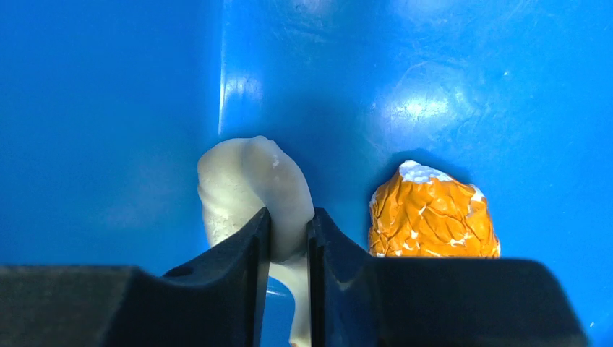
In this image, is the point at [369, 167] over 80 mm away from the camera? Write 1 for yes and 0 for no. 1
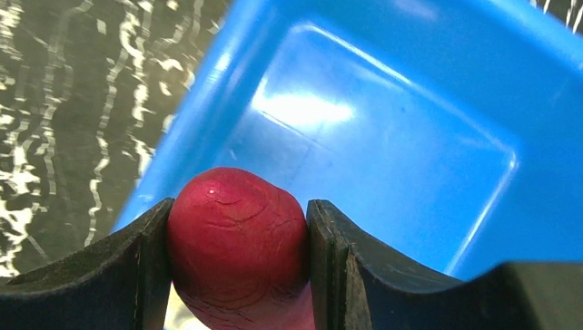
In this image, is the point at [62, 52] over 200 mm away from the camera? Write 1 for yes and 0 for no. 1
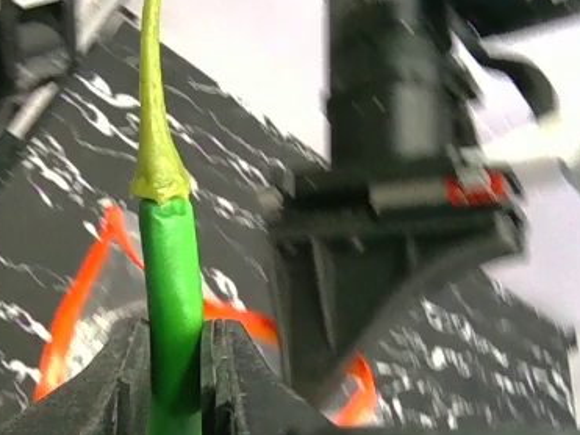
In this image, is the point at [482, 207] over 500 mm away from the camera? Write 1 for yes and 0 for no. 0
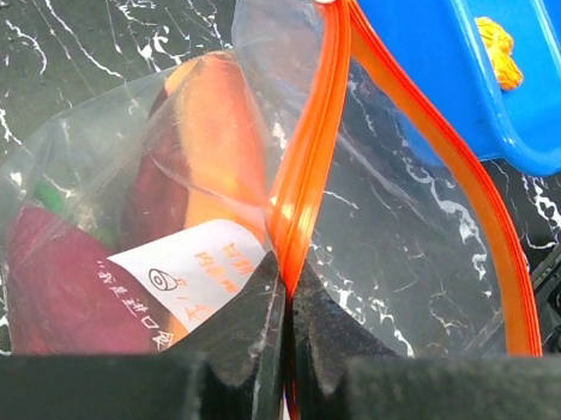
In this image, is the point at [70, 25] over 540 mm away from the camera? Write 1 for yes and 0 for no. 0
